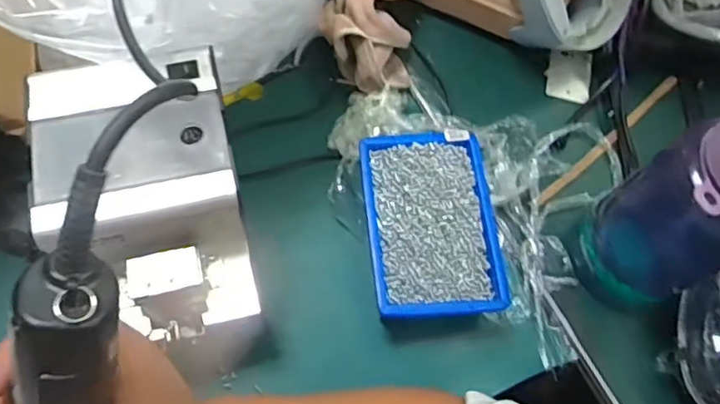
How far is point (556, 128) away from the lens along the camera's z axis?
59.0 cm

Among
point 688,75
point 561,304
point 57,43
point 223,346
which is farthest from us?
point 688,75

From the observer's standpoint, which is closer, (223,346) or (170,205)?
(170,205)

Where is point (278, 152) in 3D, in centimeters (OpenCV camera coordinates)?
(-8.5, -5.2, 60.5)

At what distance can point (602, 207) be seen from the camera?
1.729ft

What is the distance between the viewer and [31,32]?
33.8 centimetres

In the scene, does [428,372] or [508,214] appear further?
[508,214]

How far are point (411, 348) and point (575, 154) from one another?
0.246 m

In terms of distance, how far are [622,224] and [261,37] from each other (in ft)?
1.103

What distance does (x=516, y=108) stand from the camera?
23.49 inches

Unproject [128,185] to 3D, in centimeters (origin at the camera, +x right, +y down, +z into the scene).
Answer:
(-14.5, -1.0, 36.2)

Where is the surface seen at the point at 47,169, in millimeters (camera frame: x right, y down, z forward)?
(-192, -20, 352)

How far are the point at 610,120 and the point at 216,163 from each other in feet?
1.304

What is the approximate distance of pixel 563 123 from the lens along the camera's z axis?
0.586m

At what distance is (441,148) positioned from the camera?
49.1 cm

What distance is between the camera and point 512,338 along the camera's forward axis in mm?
487

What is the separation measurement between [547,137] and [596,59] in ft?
0.361

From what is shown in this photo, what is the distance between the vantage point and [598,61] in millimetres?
596

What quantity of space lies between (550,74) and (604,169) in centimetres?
10.7

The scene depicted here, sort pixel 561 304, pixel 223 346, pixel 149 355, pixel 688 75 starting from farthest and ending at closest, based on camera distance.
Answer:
1. pixel 688 75
2. pixel 561 304
3. pixel 223 346
4. pixel 149 355

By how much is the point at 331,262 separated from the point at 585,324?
0.691 feet

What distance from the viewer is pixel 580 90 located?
59.3 cm

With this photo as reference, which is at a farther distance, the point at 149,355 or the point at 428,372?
the point at 428,372
